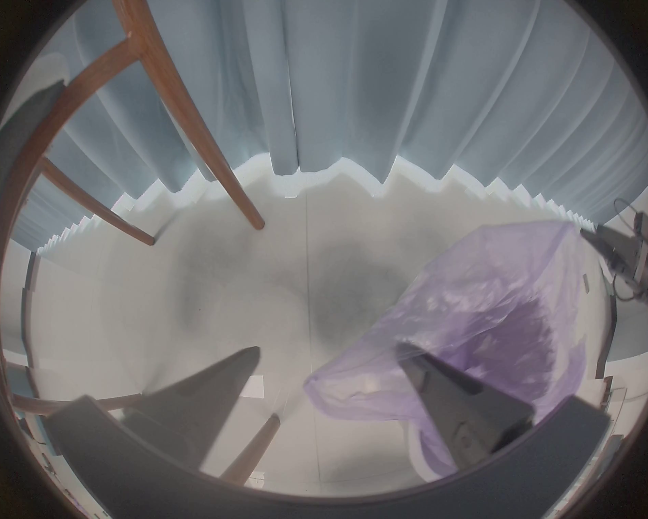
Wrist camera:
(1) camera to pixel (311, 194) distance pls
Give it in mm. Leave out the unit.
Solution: 435
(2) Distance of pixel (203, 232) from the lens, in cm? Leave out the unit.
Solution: 39.5
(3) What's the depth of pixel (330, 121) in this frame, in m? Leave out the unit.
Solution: 0.308
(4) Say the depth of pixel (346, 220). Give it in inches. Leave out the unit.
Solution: 16.3
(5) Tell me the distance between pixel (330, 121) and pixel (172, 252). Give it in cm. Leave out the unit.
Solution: 49.5
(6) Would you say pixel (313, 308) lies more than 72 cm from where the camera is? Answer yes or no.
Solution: No.
